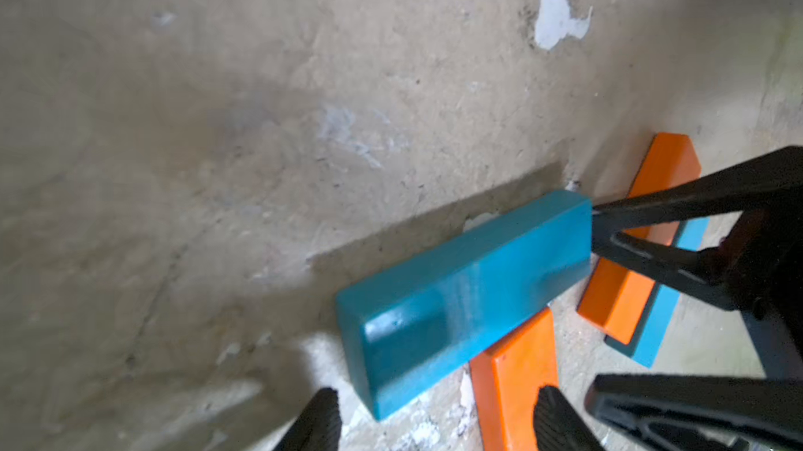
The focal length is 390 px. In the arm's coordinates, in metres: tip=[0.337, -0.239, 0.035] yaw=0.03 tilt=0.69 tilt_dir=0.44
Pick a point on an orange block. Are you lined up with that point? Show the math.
Orange block: at (517, 420)
Spot straight below the gripper: (422, 389)
Offset right in the picture ≈ 0.040 m
Offset up in the picture ≈ -0.031 m
Picture right, in the arm's axes = (cos(yaw), sin(yaw)) = (cos(0.03), sin(0.03)) = (1.000, 0.030)
Picture up, in the arm's axes = (-sin(yaw), cos(yaw)) = (-0.030, 1.000)
Move = offset right × picture right + offset up × picture up = 0.040 × (1.000, 0.030) + (-0.031) × (-0.030, 1.000) = (0.041, -0.030) m
Target = tip + move = (0.337, -0.239) + (0.041, -0.030) = (0.378, -0.269) m
Distance to move = √(0.041² + (-0.030)²) = 0.051 m
Lined up (within 0.02 m)? 0.051 ≥ 0.02, so no
